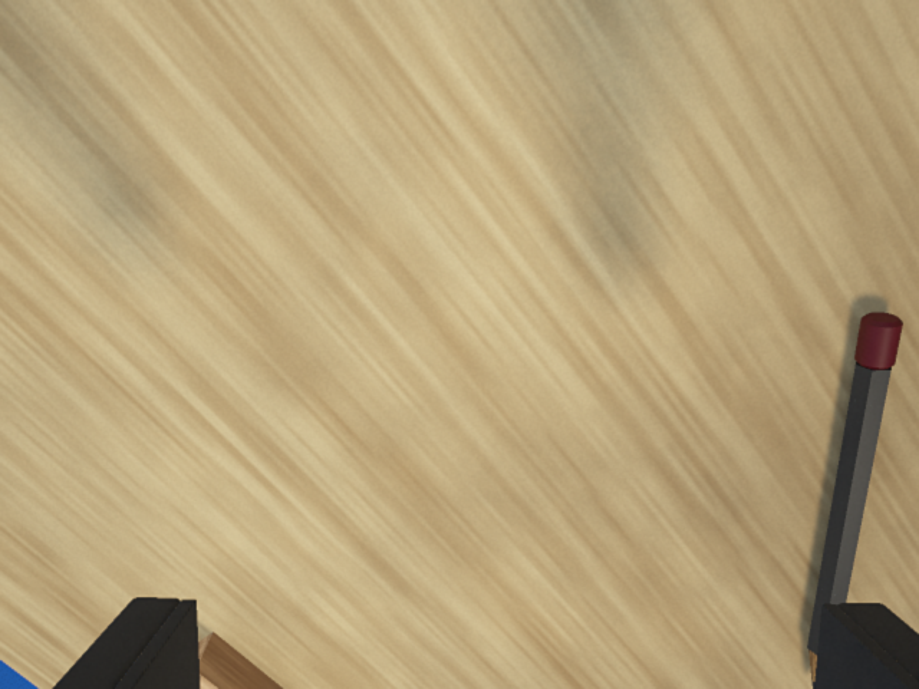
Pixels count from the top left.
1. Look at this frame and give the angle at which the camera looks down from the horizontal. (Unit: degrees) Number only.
67
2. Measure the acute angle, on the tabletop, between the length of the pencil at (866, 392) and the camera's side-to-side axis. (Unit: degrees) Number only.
86
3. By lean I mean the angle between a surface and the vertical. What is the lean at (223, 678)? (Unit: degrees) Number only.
0
